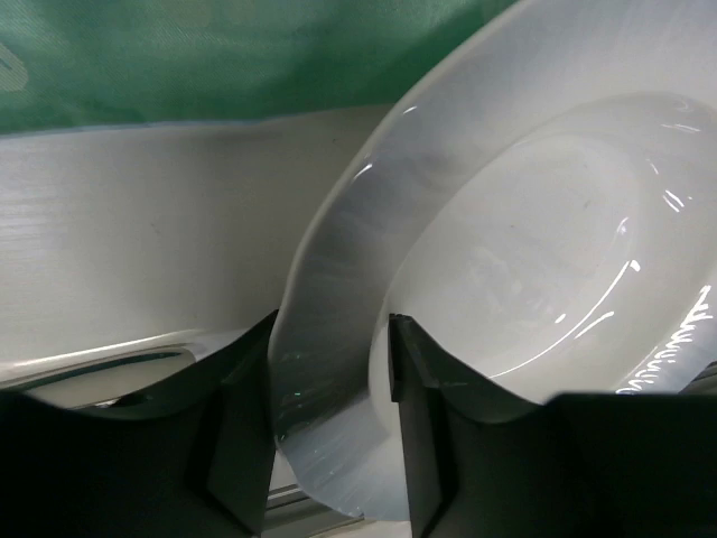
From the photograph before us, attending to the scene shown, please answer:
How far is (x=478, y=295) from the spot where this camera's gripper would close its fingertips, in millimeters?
51

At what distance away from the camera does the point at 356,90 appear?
0.106 m

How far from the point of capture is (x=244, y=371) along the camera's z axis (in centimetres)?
9.2

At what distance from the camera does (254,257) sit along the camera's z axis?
13.1 centimetres

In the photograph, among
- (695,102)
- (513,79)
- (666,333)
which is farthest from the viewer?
(666,333)

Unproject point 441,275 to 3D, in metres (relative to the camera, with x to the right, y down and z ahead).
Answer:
(0.027, 0.001, 0.145)

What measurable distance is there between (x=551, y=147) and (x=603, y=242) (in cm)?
5.6

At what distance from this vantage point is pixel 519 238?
0.486 feet

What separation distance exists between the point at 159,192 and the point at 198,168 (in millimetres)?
12

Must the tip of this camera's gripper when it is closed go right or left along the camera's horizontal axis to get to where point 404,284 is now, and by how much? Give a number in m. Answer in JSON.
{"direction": "right", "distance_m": 0.021}

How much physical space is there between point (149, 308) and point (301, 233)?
50mm

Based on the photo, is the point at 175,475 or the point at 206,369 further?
the point at 206,369

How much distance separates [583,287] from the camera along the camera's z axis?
176 mm

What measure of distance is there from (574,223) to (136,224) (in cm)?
13.9

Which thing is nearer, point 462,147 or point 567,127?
point 462,147

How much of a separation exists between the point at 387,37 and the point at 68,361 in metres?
0.125

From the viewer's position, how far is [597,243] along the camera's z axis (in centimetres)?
16.4

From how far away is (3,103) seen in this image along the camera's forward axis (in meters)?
0.081

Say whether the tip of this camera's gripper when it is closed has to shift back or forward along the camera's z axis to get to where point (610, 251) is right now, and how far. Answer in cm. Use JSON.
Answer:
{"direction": "forward", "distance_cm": 1.9}

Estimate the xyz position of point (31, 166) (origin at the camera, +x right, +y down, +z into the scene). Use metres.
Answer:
(-0.073, -0.024, 0.098)

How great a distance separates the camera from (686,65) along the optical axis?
0.348 ft

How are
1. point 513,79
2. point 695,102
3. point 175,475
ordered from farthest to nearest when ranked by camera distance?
point 695,102, point 513,79, point 175,475

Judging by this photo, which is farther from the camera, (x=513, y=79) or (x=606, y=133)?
(x=606, y=133)

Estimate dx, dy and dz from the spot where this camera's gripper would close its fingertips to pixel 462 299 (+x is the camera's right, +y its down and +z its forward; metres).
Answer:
(0.043, -0.007, 0.006)

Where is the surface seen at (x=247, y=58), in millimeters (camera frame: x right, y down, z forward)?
(-23, -45, 92)

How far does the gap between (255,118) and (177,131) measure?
0.061ft

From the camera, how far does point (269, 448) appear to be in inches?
4.38
